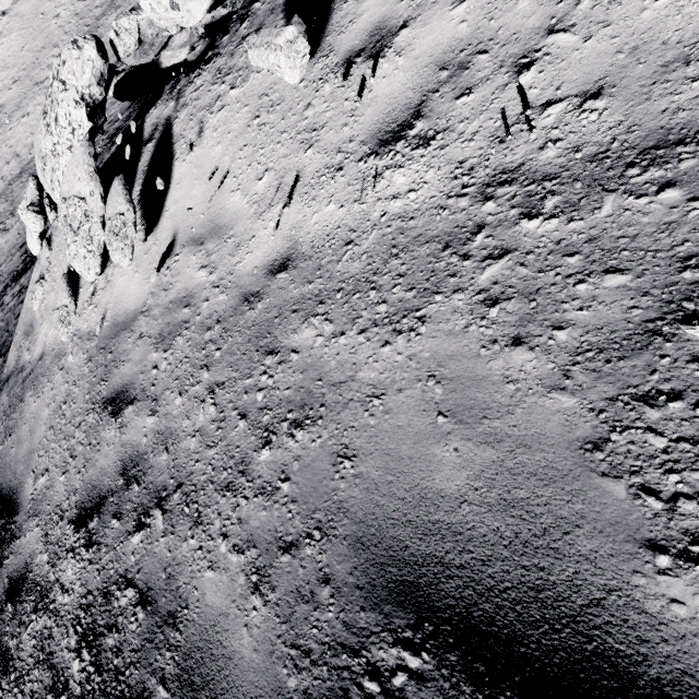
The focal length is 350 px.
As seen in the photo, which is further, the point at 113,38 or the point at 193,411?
the point at 113,38

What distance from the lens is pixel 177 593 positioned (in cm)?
220

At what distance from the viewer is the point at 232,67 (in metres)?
4.36

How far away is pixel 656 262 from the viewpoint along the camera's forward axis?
4.92ft

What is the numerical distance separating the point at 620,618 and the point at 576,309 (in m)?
1.17

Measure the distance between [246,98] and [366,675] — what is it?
200 inches

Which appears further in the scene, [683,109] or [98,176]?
[98,176]

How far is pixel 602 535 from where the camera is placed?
125cm

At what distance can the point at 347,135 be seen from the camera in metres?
2.92

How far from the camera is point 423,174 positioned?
2.42 m

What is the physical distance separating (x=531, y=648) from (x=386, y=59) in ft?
12.6

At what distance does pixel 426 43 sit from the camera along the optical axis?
268 cm

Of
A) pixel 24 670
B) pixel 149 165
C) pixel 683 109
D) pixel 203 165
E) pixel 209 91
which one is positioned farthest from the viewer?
pixel 149 165

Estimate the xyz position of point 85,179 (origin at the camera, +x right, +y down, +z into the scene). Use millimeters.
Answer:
(-3552, -2287, 4707)

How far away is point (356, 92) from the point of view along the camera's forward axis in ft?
9.80

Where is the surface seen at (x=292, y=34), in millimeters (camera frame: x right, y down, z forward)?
(-474, -2606, 2891)

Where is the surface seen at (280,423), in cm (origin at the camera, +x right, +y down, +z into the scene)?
(-46, 48, 229)

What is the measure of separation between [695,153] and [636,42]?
0.80 m

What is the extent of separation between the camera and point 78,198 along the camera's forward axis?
4.76 meters

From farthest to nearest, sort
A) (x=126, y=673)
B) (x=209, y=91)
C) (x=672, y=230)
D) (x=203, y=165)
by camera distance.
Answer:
1. (x=209, y=91)
2. (x=203, y=165)
3. (x=126, y=673)
4. (x=672, y=230)

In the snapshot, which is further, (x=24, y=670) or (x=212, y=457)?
(x=24, y=670)

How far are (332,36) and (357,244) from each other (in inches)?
93.4

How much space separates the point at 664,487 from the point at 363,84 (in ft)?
11.1
